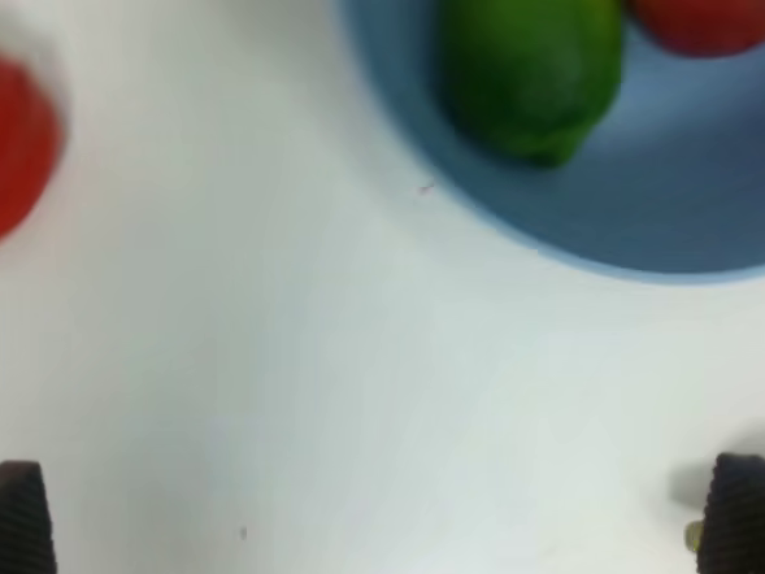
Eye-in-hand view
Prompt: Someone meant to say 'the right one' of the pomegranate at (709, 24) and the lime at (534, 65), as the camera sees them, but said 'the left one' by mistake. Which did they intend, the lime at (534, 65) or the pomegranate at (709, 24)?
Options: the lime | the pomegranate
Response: the pomegranate

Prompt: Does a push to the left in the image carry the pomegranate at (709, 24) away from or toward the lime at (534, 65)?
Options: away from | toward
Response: toward

